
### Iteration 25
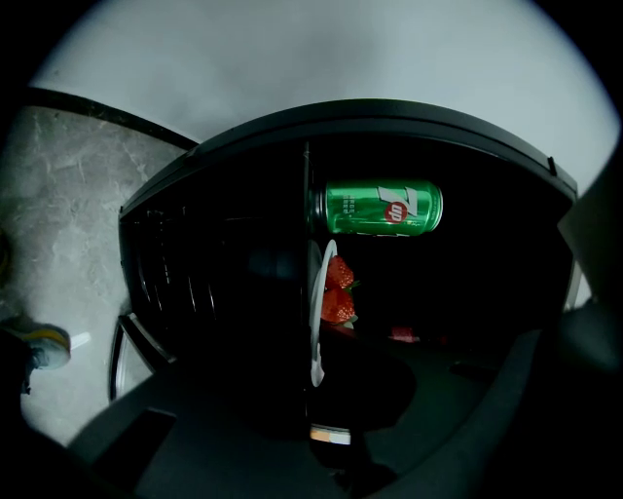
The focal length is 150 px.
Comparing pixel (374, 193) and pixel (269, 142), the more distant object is pixel (374, 193).
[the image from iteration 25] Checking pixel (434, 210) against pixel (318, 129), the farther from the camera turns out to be pixel (434, 210).
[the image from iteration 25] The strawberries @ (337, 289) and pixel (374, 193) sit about 3.6 in from each other.

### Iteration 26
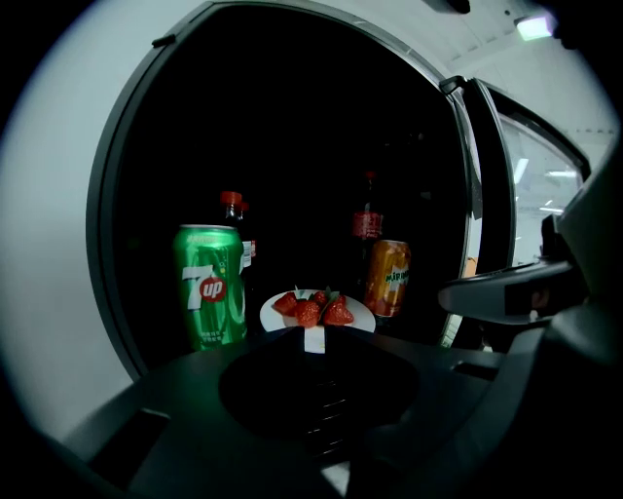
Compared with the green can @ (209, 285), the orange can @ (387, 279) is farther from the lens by 3.7 in.
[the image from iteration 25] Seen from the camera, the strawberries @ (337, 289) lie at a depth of 5.3 in.
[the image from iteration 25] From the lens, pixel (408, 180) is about 4.3 in away.
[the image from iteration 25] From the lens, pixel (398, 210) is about 4.5 in away.
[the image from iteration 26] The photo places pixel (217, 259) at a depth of 3.8 in.
